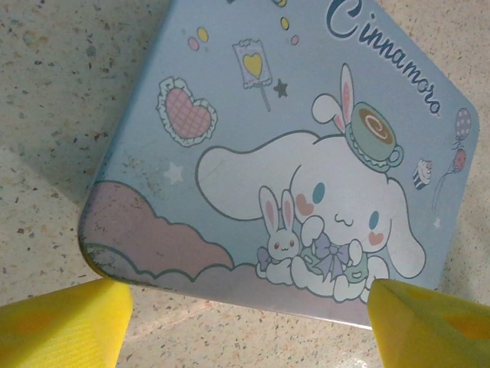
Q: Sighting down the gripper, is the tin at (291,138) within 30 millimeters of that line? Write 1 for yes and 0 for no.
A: 0
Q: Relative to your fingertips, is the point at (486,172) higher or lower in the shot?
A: higher
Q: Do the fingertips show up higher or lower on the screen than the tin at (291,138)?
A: lower
